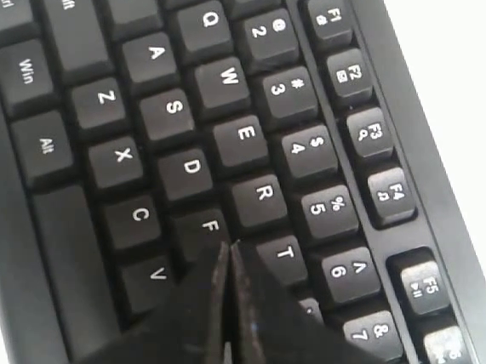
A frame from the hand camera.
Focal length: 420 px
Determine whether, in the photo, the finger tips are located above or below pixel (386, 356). Above.
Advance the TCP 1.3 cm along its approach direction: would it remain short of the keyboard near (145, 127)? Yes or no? Yes.
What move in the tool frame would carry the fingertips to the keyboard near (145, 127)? Left 2.5 cm / up 4.3 cm / forward 2.4 cm.
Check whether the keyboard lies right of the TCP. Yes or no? No.
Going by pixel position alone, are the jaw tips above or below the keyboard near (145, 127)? Below.
